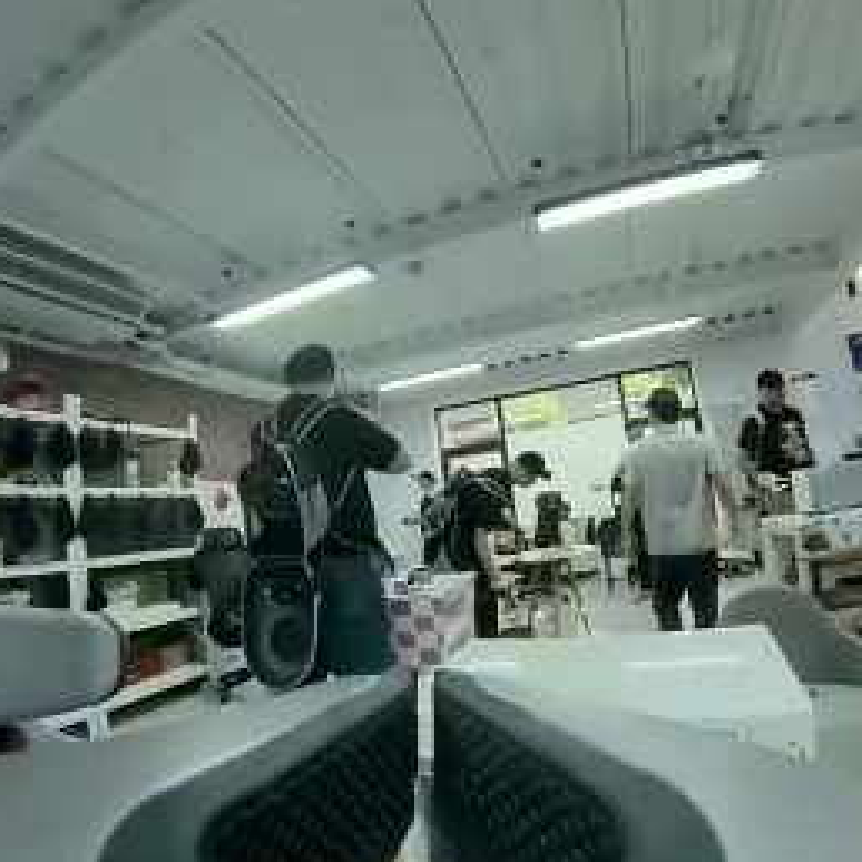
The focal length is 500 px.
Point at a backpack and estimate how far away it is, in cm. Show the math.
Pixel: (285, 496)
Edges: (285, 436), (285, 556)
Apparent size = 556 - 436 = 120 px
Real size ~ 44.1 cm
Distance = focal length * real size / apparent size = 500 * 44.1 / 120 = 183.8 cm
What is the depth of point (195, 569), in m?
3.346
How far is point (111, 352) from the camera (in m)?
3.593
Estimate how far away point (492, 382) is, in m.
5.083
